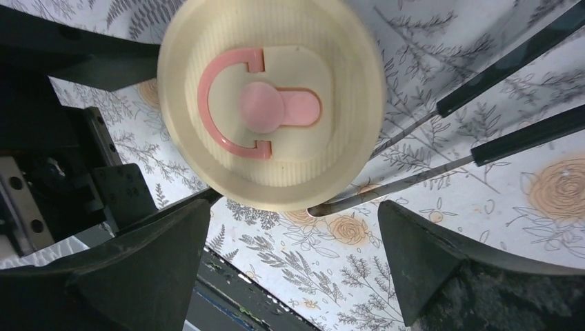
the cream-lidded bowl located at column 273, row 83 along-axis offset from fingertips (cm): 3.6
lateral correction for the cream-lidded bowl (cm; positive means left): 0.9
